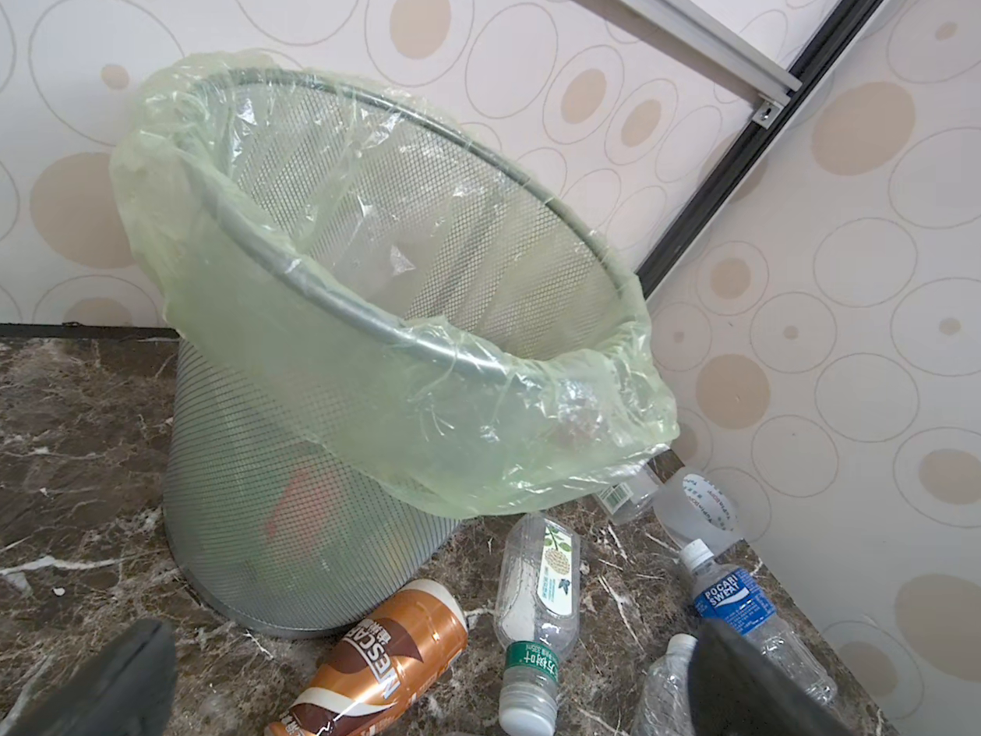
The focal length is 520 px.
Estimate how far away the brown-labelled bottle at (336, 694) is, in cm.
30.4
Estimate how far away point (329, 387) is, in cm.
20.4
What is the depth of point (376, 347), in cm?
18.8
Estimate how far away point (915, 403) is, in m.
0.615
